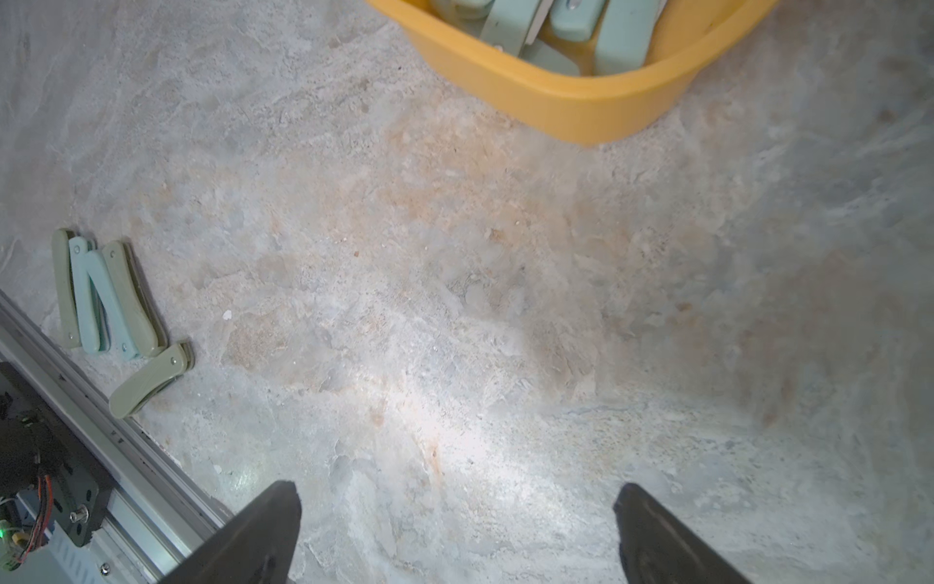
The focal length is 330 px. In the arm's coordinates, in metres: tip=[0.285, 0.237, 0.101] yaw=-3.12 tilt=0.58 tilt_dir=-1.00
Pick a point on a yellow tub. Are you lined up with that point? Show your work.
Yellow tub: at (576, 105)
Spot straight below the gripper: (508, 410)
Gap right in the picture ≈ 0.033 m
Gap up in the picture ≈ 0.113 m
Picture right, in the arm's axes = (cos(yaw), sin(yaw)) = (cos(-3.12), sin(-3.12)) = (-1.000, -0.022)
Picture up, in the arm's axes = (-sin(yaw), cos(yaw)) = (0.022, -1.000)
Move = gap right · picture right + gap up · picture up = 0.033 · (-1.000, -0.022) + 0.113 · (0.022, -1.000) = (-0.031, -0.114) m
Goal = tip + move = (0.285, 0.237) + (-0.031, -0.114) = (0.254, 0.123) m
Distance to move = √((-0.031)² + (-0.114)²) = 0.118 m
Lined up (within 0.02 m)? 0.118 ≥ 0.02, so no
